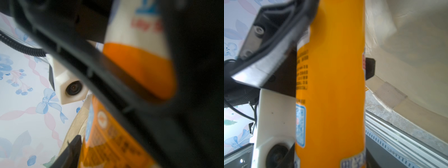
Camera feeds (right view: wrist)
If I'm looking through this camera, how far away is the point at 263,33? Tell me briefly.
Relative to the camera, the point at 263,33 sits at a depth of 8.0cm.

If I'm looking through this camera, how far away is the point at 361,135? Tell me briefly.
Relative to the camera, the point at 361,135 sits at a depth of 6.7cm.

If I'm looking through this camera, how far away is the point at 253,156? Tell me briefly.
Relative to the camera, the point at 253,156 sits at a depth of 7.4cm.

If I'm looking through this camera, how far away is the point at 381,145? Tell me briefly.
Relative to the camera, the point at 381,145 sits at a depth of 45.5cm.

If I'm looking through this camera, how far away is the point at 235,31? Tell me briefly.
Relative to the camera, the point at 235,31 sits at a depth of 47.1cm.

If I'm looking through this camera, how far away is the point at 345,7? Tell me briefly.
Relative to the camera, the point at 345,7 sits at a depth of 6.1cm.

